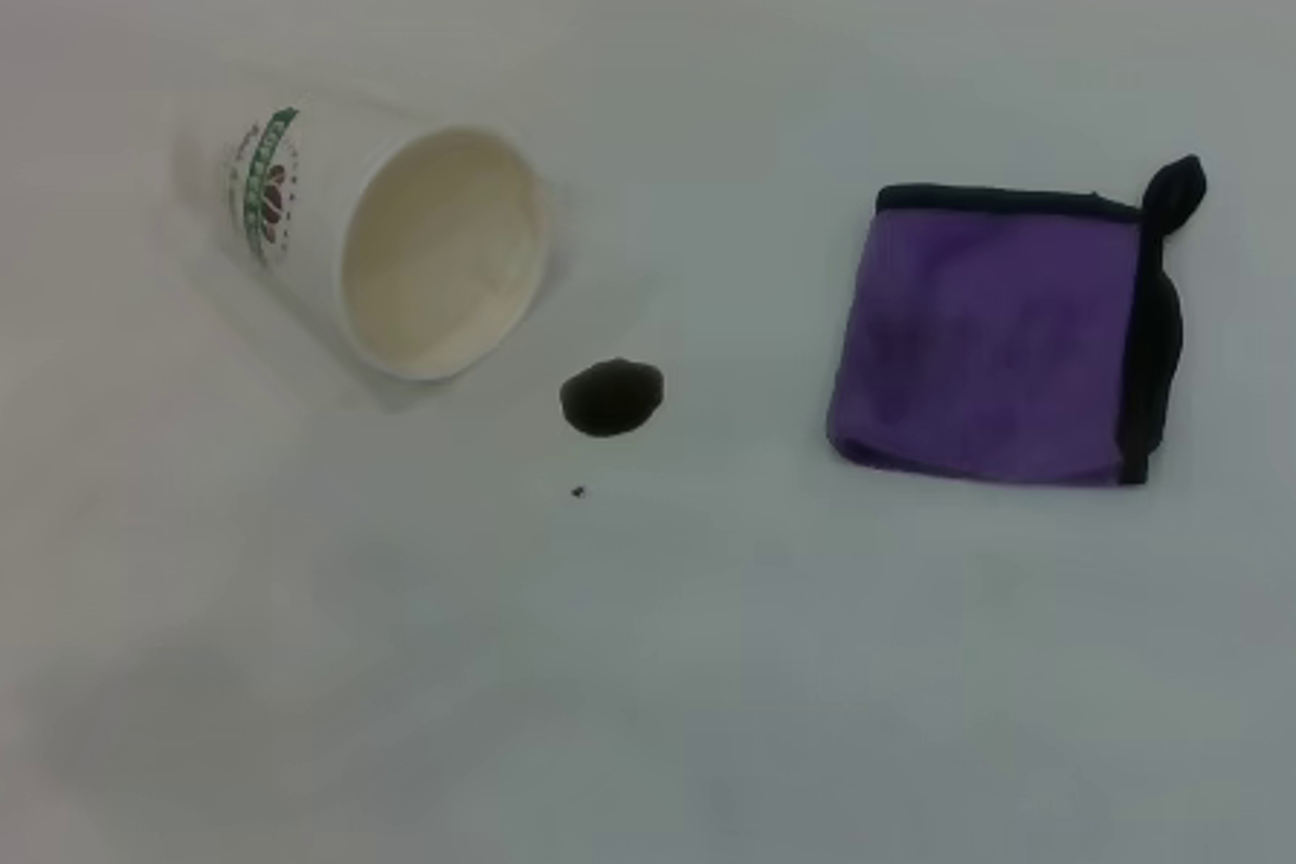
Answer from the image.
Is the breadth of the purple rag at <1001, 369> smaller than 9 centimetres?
No.
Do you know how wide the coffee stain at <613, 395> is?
Width-wise, the coffee stain at <613, 395> comes in at 3.5 centimetres.
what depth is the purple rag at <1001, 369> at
The depth of the purple rag at <1001, 369> is 59.3 centimetres.
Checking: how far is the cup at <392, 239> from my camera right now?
The estimated depth of the cup at <392, 239> from the camera is 60.1 centimetres.
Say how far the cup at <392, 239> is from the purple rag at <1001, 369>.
Measured point to point, the cup at <392, 239> and the purple rag at <1001, 369> are 21.1 centimetres apart.
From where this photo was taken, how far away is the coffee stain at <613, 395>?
The camera is separated from the coffee stain at <613, 395> by 61.0 centimetres.
